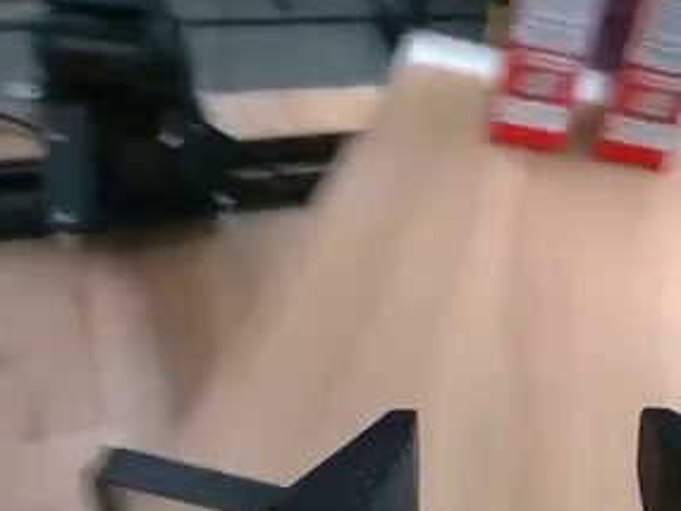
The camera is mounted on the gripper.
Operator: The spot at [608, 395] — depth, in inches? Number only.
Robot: 11
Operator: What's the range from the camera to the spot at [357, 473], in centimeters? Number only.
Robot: 8
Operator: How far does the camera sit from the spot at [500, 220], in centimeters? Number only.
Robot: 37
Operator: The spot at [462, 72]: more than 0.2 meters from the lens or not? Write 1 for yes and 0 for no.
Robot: 1
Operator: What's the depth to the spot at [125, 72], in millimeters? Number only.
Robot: 510
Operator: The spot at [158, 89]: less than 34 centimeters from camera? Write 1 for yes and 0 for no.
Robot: 0
